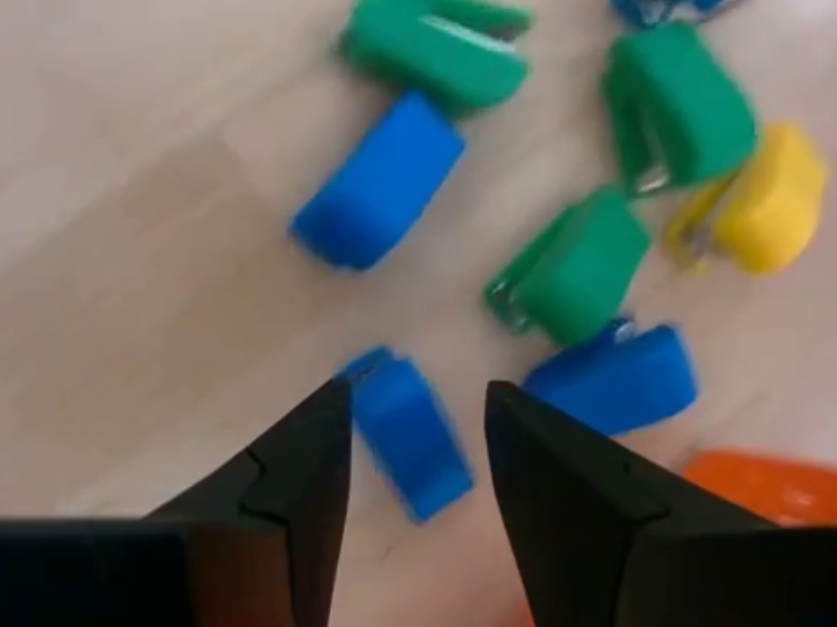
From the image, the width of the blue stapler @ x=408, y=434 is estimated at 18 millimeters.
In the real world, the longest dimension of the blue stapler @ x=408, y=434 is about 39 millimeters.
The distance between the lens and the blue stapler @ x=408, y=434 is 119 millimeters.
